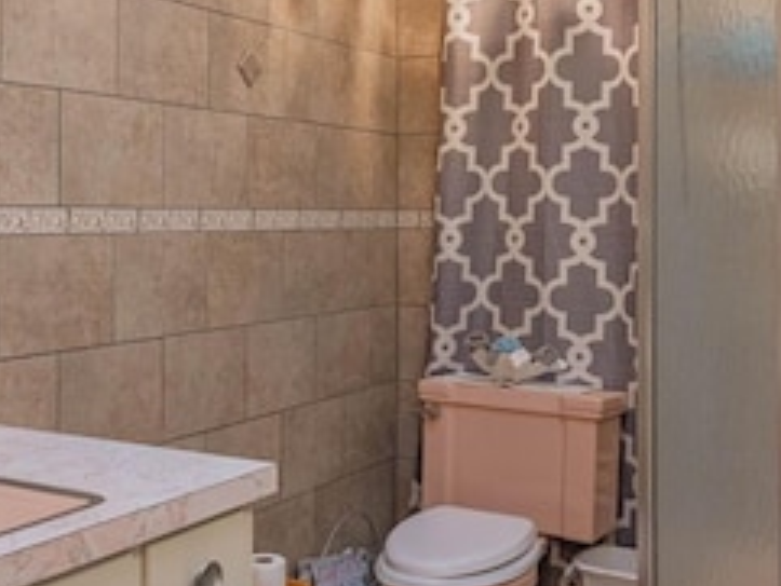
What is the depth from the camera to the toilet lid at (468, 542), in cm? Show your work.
Opposite edges: (385, 540), (537, 539)
Physical span across the view: about 36.6 cm
Span in the image = sqrt((537 - 385)^2 + (540 - 539)^2) = 152 px
Focal length: about 1110 px
Distance from the camera = focal length * physical span / span in the image = 1110 * 36.6 / 152 = 267.3 cm
